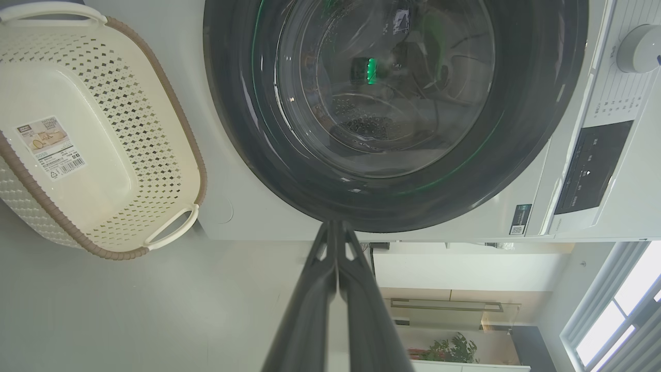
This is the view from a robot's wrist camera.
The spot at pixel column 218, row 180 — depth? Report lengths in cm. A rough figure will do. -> 47
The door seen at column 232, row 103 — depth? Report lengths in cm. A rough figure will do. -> 37
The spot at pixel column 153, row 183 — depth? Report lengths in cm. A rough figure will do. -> 44
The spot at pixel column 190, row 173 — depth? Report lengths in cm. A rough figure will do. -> 45
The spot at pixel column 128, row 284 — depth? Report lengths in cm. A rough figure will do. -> 47
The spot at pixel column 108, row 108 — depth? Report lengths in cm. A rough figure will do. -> 38
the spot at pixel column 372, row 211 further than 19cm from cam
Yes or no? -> Yes
